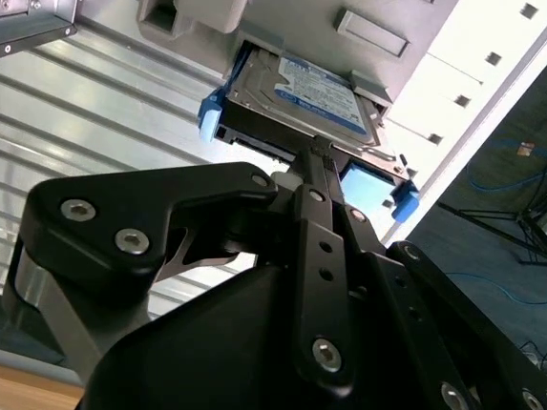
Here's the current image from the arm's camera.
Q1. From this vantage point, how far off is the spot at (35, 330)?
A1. Approximately 8.6 centimeters.

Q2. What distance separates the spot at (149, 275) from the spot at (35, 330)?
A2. Approximately 3.5 centimeters.

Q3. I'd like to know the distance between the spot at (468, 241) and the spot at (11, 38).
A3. Approximately 145.5 centimeters.

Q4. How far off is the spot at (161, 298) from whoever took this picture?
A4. Approximately 48.0 centimeters.

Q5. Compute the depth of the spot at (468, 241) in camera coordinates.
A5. Approximately 136.9 centimeters.

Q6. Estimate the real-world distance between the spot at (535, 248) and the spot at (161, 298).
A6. Approximately 105.2 centimeters.

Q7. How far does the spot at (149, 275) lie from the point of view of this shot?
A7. Approximately 7.3 centimeters.

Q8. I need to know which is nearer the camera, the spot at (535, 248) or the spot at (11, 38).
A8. The spot at (11, 38).

